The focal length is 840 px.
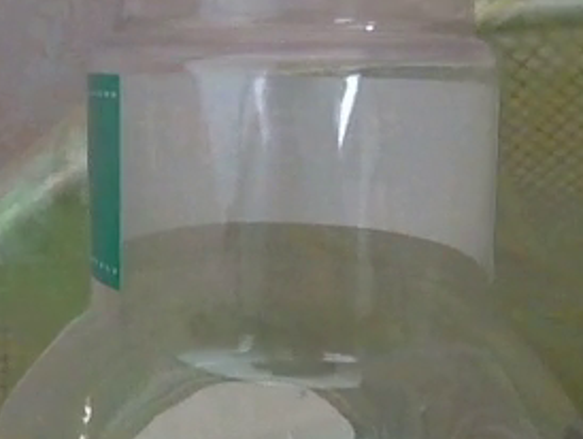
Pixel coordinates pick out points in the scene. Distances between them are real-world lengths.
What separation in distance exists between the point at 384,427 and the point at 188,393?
17mm

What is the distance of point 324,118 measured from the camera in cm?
8.1

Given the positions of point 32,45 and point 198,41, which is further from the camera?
point 32,45

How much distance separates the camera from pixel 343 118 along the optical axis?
8.1cm

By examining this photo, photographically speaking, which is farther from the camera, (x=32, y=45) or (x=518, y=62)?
(x=32, y=45)

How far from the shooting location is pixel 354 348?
78 mm

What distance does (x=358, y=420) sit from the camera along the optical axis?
73mm

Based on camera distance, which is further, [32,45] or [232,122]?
[32,45]

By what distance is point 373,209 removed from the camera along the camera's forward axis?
0.083 m

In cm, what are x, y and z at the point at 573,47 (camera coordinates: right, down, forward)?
(4.7, -2.9, 13.8)

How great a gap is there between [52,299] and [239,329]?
93 mm

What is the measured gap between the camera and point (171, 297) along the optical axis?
83 millimetres

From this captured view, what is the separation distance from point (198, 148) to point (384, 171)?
0.018 meters

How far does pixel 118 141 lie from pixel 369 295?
3.0 centimetres

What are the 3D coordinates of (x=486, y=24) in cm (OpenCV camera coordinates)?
(3.3, -3.3, 13.9)

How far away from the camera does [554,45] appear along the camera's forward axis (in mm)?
139

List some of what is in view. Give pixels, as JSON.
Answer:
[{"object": "clear white-capped bottle", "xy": [296, 286]}]

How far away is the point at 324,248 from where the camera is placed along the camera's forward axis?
3.22 inches
